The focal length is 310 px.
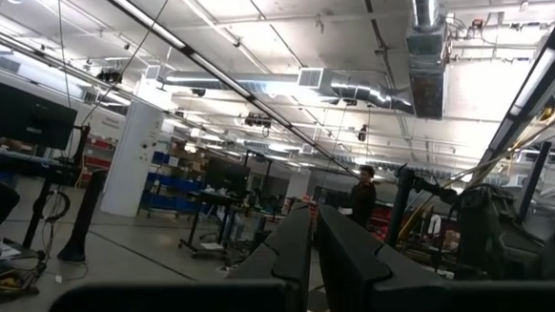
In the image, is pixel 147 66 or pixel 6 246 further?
pixel 147 66

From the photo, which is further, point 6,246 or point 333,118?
point 333,118

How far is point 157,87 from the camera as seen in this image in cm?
540.2

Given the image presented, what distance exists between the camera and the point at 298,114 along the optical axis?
5518 mm

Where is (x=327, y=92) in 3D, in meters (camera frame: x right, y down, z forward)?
(0.628, -0.795, 3.860)

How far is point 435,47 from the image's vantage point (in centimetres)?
256.5

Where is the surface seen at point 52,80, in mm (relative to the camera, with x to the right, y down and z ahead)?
(-3641, -1220, 5107)

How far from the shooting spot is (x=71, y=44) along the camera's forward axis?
4931 mm

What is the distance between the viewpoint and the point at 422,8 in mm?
2262

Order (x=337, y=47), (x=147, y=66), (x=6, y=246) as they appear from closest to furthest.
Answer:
(x=6, y=246) → (x=337, y=47) → (x=147, y=66)

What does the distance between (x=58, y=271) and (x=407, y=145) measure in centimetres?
507.8

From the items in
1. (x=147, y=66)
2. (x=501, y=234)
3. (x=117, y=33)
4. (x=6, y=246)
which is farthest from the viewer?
(x=147, y=66)

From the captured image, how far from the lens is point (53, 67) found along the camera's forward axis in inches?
201.86

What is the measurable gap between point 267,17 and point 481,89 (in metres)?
2.598

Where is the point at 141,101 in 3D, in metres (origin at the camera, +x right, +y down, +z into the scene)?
(-2.266, -0.905, 5.234)

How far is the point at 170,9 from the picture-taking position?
3.738 metres

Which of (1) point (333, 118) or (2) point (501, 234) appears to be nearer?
(2) point (501, 234)

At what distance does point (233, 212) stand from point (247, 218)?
9.77 inches

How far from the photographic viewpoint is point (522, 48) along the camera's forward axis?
2837 mm

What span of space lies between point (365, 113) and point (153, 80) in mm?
3604

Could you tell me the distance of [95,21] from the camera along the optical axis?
434.5cm

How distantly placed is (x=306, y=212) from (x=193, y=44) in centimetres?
470.2

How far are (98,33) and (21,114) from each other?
2325mm
